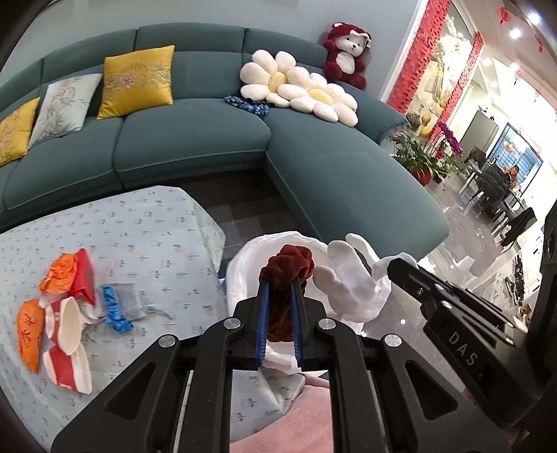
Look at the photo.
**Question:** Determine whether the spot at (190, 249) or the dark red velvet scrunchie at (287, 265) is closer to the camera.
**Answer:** dark red velvet scrunchie at (287, 265)

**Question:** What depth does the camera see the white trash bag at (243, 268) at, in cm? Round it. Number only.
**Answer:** 34

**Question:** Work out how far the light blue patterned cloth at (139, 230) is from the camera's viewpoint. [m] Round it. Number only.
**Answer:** 0.37

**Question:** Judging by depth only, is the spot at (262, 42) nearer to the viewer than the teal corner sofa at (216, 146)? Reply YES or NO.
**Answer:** NO.

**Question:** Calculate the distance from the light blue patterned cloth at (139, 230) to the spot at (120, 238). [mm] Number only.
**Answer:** 46

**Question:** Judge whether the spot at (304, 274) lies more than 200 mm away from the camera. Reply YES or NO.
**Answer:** NO.

